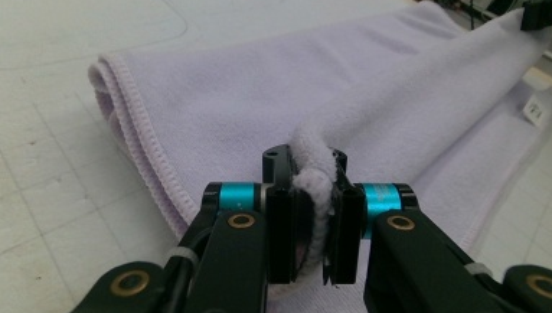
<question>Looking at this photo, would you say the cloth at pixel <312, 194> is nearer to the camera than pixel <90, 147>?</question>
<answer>yes</answer>
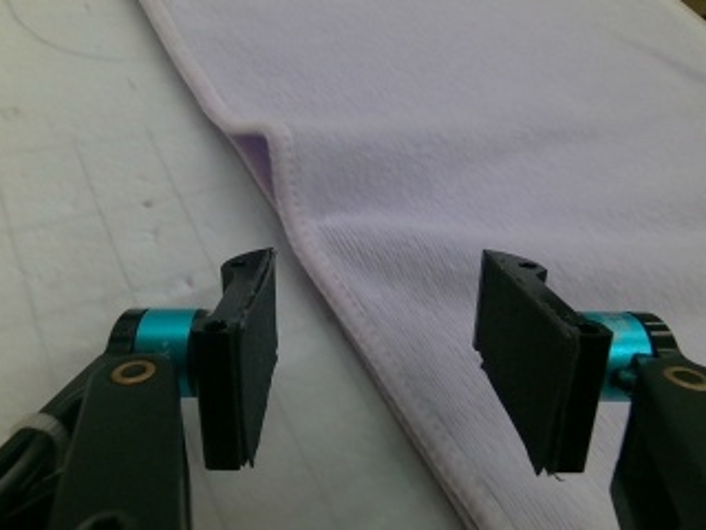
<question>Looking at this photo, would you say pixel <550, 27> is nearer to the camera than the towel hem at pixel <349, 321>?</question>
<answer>no</answer>
